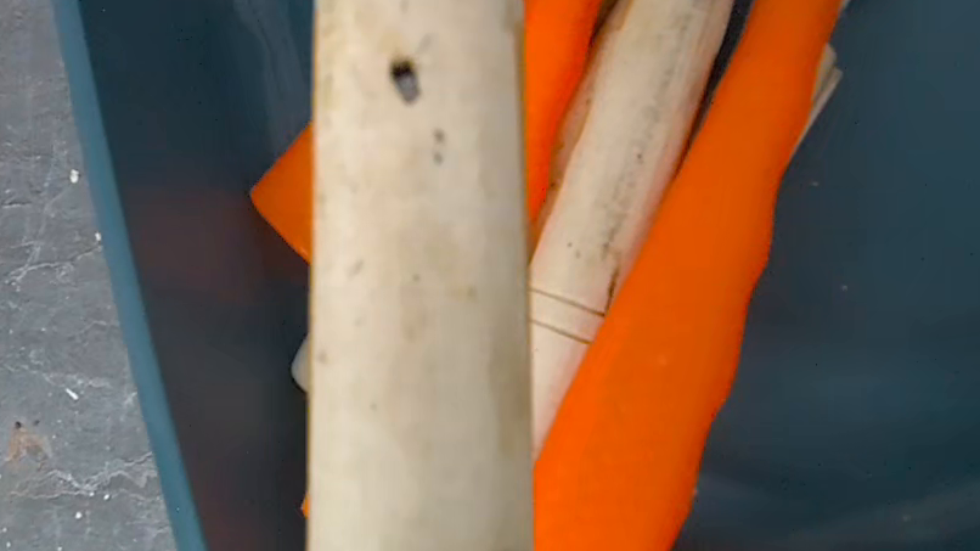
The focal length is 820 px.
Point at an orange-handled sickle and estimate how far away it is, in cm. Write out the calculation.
Position in the image: (662, 364)
Opposite edges: (617, 291), (743, 329)
Span in pixels = √((743 - 617)² + (329 - 291)²) = 132 px
True span ≈ 2.5 cm
Depth = focal length × true span / span in pixels = 820 × 2.5 / 132 = 15.5 cm
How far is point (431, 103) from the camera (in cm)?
7.1
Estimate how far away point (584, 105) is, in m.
0.18
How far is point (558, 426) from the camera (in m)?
0.16
